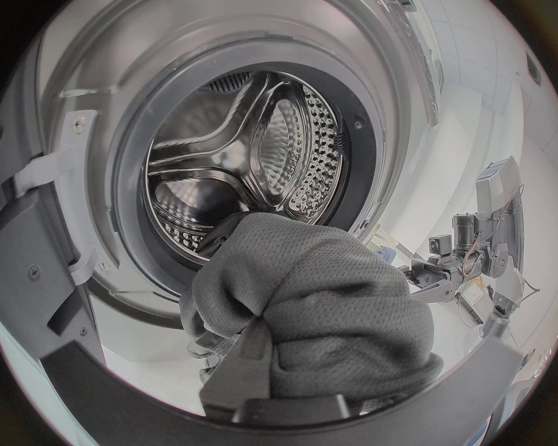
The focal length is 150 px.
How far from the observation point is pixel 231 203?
44.7cm

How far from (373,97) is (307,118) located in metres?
0.324

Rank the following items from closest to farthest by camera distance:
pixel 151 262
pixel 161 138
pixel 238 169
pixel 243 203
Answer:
pixel 151 262
pixel 161 138
pixel 238 169
pixel 243 203

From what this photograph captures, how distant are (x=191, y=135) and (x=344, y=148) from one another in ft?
1.049

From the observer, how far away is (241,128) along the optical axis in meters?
0.315

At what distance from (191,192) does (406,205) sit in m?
2.420

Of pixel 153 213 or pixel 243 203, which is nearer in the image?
pixel 153 213

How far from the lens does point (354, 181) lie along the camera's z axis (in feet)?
0.770

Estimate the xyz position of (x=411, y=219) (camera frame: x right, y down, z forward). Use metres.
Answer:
(1.844, -0.044, 1.675)

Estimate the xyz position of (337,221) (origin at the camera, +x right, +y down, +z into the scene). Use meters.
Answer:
(0.112, -0.003, 0.275)

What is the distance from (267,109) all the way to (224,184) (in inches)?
9.11

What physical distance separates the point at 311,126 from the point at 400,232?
7.297ft

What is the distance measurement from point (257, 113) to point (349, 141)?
0.249 metres

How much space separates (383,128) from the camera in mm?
142

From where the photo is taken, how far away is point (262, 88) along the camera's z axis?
0.293 meters

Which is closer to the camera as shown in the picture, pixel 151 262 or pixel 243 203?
pixel 151 262

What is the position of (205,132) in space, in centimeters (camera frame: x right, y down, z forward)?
(-16.7, -20.6, 29.1)

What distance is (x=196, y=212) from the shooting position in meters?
0.419

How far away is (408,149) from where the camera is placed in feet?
0.655

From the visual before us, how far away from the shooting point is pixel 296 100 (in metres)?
0.357

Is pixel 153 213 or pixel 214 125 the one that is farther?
pixel 214 125

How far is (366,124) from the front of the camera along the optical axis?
13.8 centimetres

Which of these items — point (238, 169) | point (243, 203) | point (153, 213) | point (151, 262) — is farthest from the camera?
point (243, 203)
